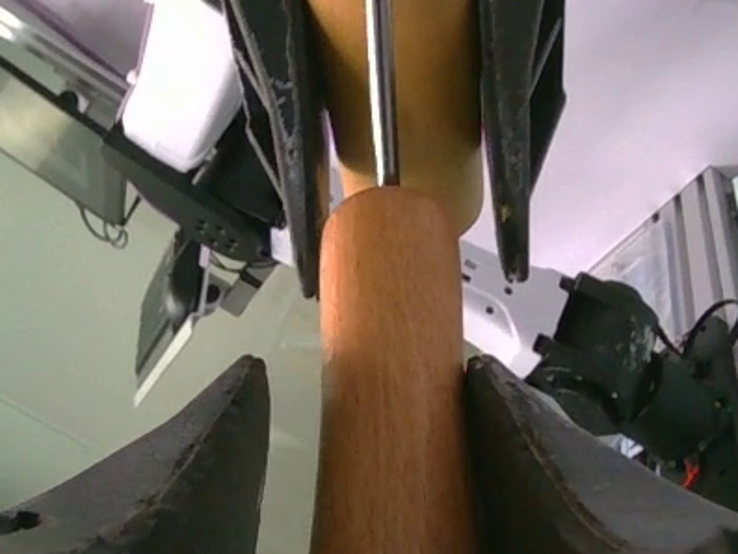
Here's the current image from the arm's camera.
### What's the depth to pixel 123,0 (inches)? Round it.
32 in

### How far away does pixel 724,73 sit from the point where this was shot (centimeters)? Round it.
72 cm

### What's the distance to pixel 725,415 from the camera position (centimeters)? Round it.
55 cm

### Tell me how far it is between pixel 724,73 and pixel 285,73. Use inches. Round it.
26 in

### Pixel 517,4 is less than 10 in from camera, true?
yes

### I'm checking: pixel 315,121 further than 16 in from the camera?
no

